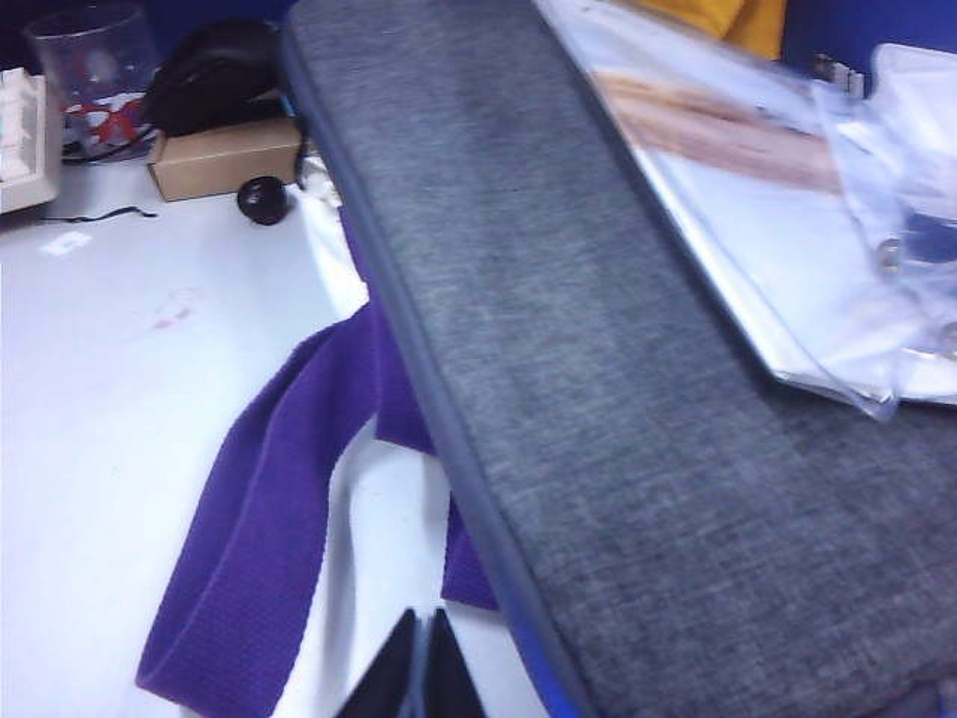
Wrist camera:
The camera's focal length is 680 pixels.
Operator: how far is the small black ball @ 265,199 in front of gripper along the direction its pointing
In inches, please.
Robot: 13.2
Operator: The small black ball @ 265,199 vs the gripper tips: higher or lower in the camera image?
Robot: higher
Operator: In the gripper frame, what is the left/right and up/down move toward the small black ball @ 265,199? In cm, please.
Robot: 13.2 to the left / 5.3 down
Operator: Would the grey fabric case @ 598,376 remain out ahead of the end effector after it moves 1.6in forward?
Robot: yes
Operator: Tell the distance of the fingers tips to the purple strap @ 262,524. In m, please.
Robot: 0.116
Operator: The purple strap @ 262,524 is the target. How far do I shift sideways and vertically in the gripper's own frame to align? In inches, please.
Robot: 2.3 to the left / 2.5 down
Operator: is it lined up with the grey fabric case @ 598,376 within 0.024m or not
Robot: no
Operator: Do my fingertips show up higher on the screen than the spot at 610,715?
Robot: yes
